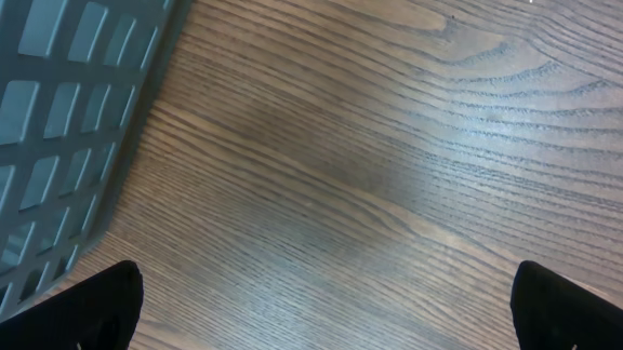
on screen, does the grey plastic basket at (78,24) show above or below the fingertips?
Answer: above
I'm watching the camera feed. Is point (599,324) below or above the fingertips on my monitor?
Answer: below
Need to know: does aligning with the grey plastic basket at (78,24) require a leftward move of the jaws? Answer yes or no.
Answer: yes
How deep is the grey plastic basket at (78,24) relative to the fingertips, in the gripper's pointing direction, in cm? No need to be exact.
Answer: 8 cm
